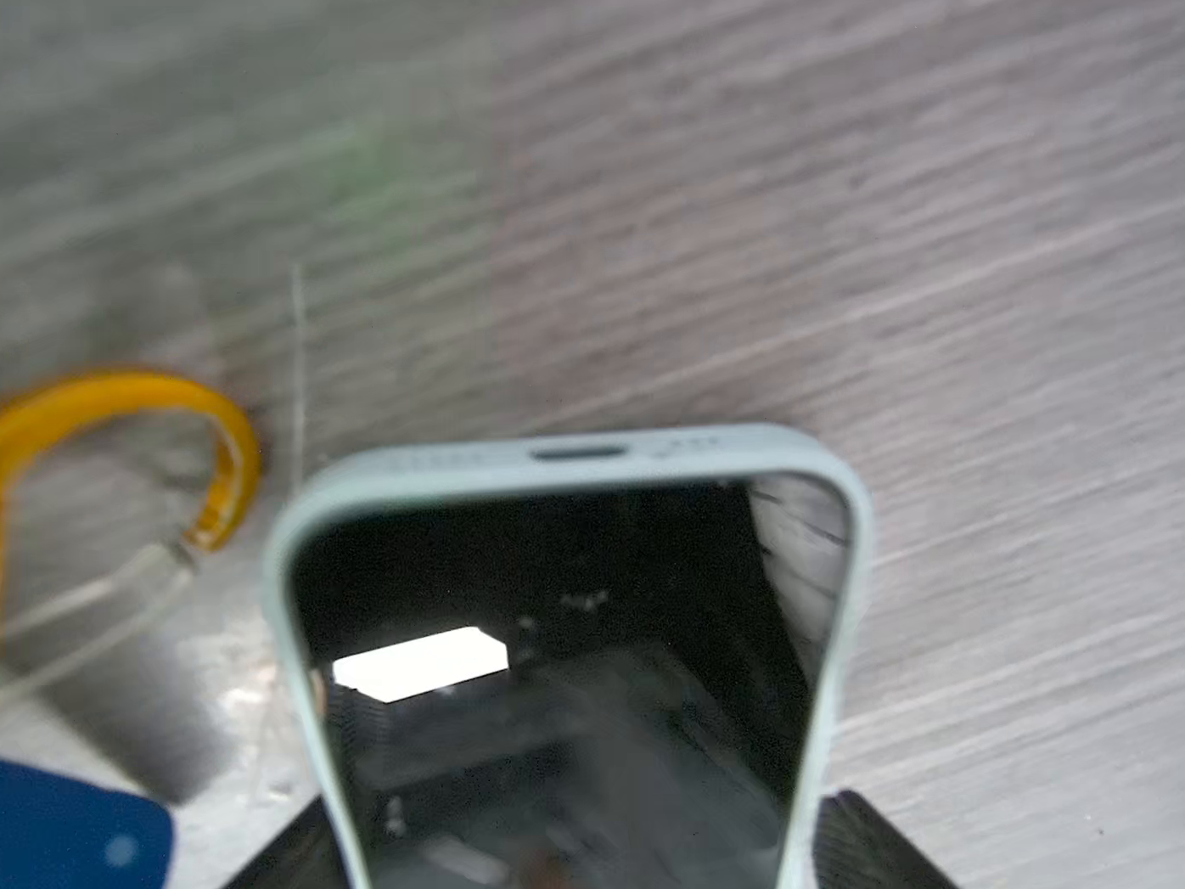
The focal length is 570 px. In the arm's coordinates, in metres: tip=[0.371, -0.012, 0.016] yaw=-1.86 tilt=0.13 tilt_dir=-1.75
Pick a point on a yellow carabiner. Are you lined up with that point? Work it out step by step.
Yellow carabiner: pixel (78, 421)
Spot straight below the gripper: (609, 781)
Offset right in the picture: about -0.059 m
Offset up in the picture: about 0.067 m
Picture right, in the arm's axes = (cos(yaw), sin(yaw)) = (cos(-1.86), sin(-1.86)) = (-0.285, -0.958)
Picture up, in the arm's axes = (-sin(yaw), cos(yaw)) = (0.958, -0.285)
Move = offset right * picture right + offset up * picture up = -0.059 * (-0.285, -0.958) + 0.067 * (0.958, -0.285) = (0.081, 0.037) m
New position = tip + move = (0.371, -0.012) + (0.081, 0.037) = (0.452, 0.025) m
Length of the move = sqrt(0.081^2 + 0.037^2) = 0.089 m
Lined up (within 0.02 m)? 0.089 >= 0.02, so no
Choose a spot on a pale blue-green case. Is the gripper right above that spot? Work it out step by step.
Pale blue-green case: pixel (399, 472)
Spot straight below the gripper: (609, 781)
Offset right in the picture: about -0.025 m
Offset up in the picture: about 0.060 m
Picture right, in the arm's axes = (cos(yaw), sin(yaw)) = (cos(-1.86), sin(-1.86)) = (-0.285, -0.958)
Picture up, in the arm's axes = (-sin(yaw), cos(yaw)) = (0.958, -0.285)
Move = offset right * picture right + offset up * picture up = -0.025 * (-0.285, -0.958) + 0.060 * (0.958, -0.285) = (0.065, 0.007) m
New position = tip + move = (0.371, -0.012) + (0.065, 0.007) = (0.436, -0.005) m
Length of the move = sqrt(0.065^2 + 0.007^2) = 0.065 m
Lined up (within 0.02 m)? 0.065 >= 0.02, so no
